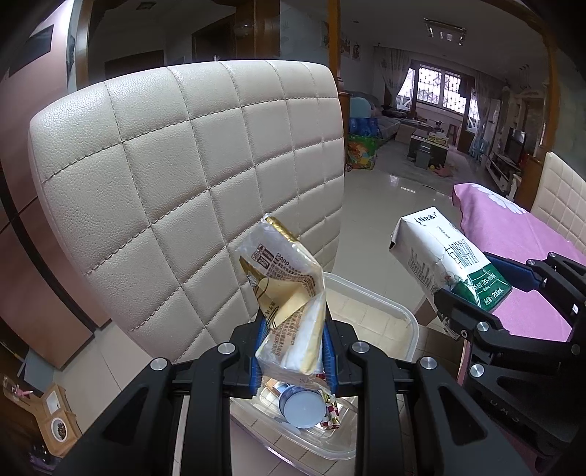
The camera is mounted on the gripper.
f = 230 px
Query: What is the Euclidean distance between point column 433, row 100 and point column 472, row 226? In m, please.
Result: ~5.769 m.
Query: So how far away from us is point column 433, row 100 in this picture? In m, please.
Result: ~3.724 m.
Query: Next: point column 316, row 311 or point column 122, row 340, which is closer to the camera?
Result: Point column 316, row 311.
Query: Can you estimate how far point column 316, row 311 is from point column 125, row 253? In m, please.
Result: ~0.132 m.
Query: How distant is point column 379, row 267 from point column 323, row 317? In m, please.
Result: ~1.269 m.
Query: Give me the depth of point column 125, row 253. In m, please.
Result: ~0.124 m.
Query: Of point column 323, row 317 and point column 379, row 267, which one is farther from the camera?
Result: Point column 379, row 267.
